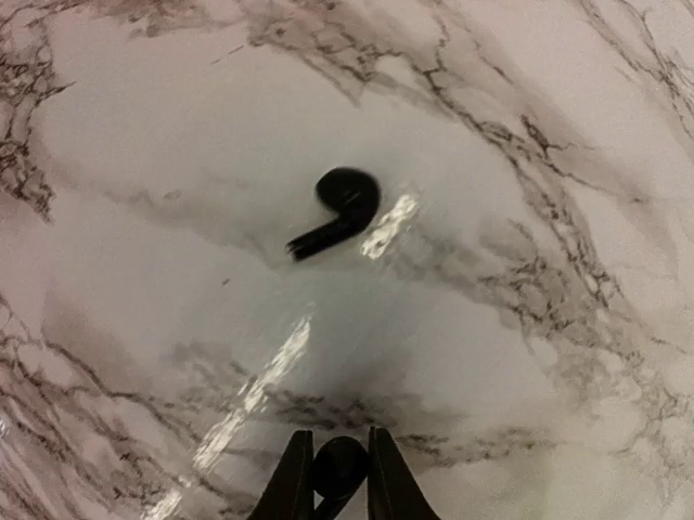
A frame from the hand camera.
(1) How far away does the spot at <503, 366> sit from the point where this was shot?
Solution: 10.5 cm.
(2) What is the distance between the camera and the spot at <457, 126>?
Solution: 11.1 cm.
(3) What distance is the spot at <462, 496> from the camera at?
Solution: 10.2 cm.
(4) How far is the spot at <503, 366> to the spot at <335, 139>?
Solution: 8.8 cm.
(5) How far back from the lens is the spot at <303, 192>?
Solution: 11.0 cm.
